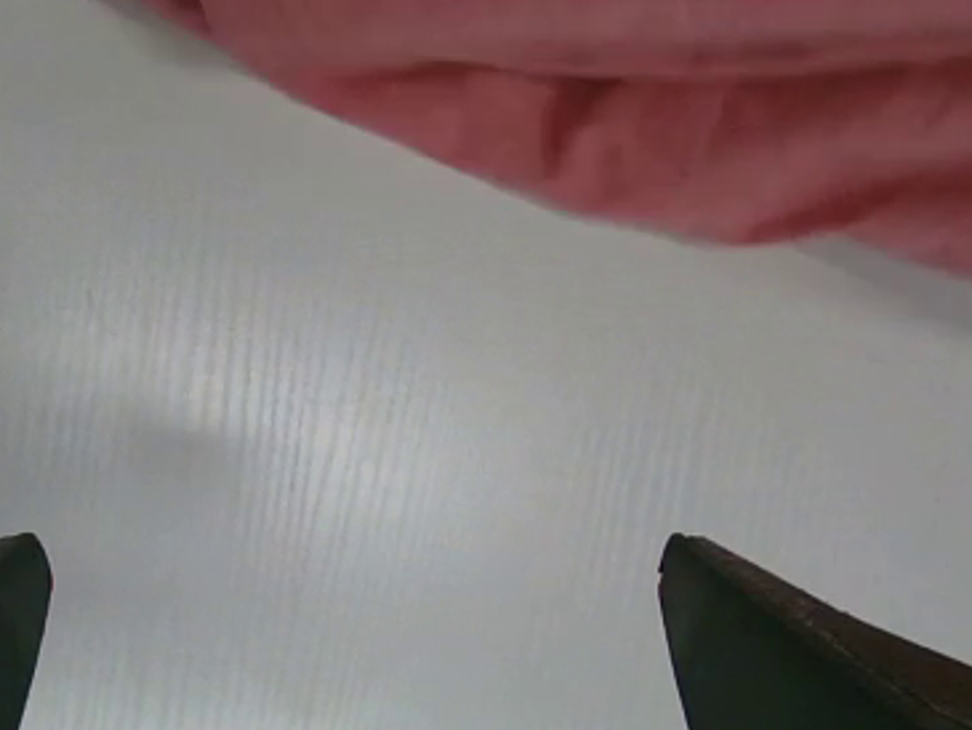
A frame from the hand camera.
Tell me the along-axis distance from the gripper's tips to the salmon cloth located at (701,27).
14.7 centimetres.
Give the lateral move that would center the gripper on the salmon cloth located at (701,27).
Right 8.4 centimetres.
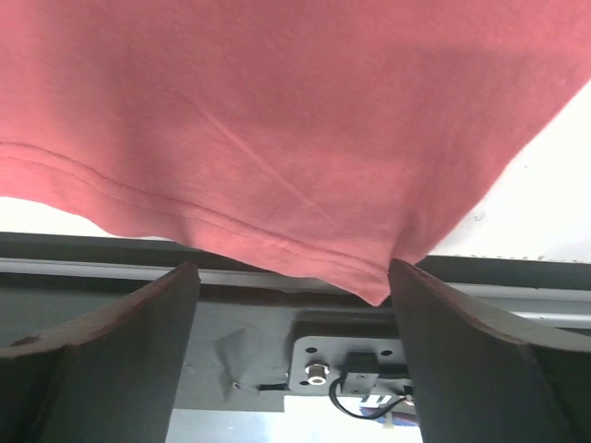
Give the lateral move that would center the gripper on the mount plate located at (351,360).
Right 3.2 centimetres.
